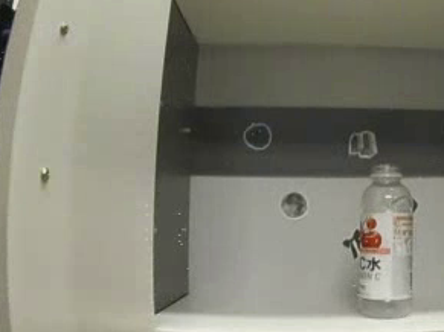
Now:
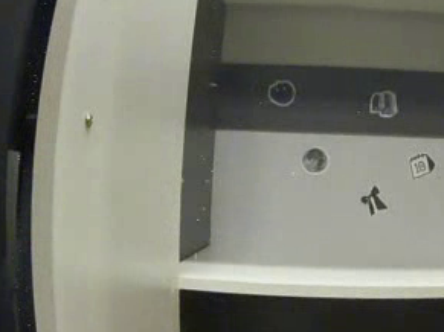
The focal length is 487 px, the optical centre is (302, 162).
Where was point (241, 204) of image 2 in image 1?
[219, 254]
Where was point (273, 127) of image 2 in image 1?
[250, 172]
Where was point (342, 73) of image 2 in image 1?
[318, 112]
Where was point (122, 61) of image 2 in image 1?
[84, 106]
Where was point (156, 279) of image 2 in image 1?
out of view
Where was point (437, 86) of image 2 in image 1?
[416, 122]
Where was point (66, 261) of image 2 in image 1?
[26, 325]
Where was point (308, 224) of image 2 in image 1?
[289, 269]
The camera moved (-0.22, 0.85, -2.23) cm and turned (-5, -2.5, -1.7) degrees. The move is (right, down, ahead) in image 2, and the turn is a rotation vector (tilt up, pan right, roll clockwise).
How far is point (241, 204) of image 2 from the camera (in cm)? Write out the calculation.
In image 1: (219, 254)
Lens distortion: too large to triangulate
Estimated depth ≈ 73.6 cm
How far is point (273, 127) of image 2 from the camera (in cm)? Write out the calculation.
In image 1: (250, 172)
Lens distortion: too large to triangulate
Estimated depth ≈ 73.5 cm
